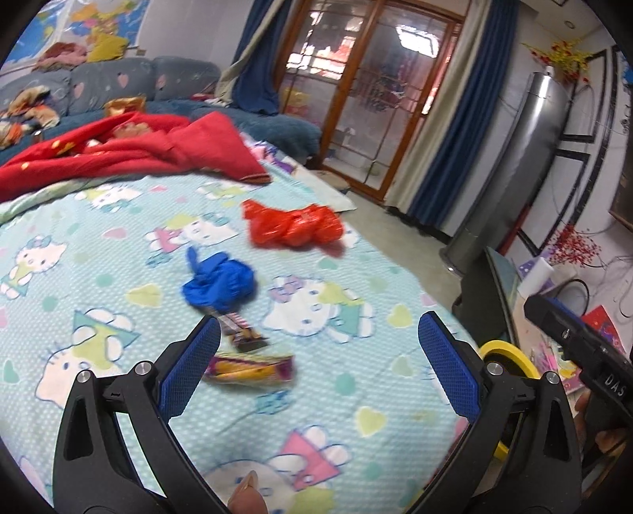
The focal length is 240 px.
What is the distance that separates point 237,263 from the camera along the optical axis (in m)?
0.231

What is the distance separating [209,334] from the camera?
3.78 inches

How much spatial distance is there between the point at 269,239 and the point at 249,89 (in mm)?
2385

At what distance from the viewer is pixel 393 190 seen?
2.009m

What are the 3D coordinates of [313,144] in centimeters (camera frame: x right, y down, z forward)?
(-3.0, -101.5, 213.8)

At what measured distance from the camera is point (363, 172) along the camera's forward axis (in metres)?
2.370

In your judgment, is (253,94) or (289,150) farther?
(253,94)

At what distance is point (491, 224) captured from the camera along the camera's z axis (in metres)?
1.445

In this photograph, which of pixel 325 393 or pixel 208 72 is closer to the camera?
pixel 325 393

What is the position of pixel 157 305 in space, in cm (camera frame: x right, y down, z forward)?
(-14.7, 4.9, 18.6)

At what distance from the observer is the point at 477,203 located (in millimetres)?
1512

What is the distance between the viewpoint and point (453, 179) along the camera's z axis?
5.654 feet

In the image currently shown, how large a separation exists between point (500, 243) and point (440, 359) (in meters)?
2.010

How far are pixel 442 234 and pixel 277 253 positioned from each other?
6.908 feet

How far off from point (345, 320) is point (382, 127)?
232.8 cm

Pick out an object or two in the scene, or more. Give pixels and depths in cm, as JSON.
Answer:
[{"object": "dark snack wrapper", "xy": [243, 334], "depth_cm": 18.4}, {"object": "red quilt", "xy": [131, 154], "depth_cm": 32.1}, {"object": "yellow-purple wrapper", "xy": [249, 365], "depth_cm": 15.7}, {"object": "crumpled red plastic bag", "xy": [290, 227], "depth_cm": 31.2}, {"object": "cartoon-cat bedspread", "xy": [118, 253], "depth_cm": 21.0}, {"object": "crumpled blue bag", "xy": [220, 286], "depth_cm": 19.8}]

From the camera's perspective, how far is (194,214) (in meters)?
0.314

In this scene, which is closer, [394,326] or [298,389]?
[298,389]
